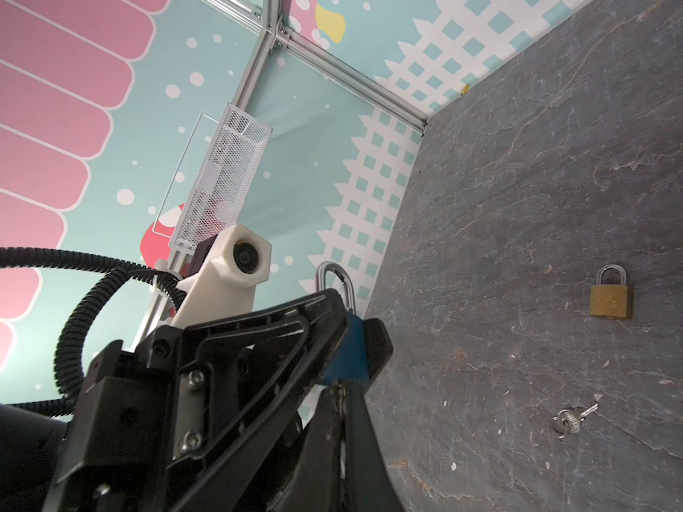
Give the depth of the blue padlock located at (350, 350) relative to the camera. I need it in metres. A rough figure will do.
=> 0.11 metres
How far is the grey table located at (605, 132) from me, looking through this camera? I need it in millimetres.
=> 282 millimetres
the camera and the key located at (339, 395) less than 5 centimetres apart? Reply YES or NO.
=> NO
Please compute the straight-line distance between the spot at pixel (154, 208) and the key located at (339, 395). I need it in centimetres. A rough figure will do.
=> 66 centimetres
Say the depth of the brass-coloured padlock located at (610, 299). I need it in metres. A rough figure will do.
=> 0.23 metres
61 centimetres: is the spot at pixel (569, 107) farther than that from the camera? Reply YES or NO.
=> NO
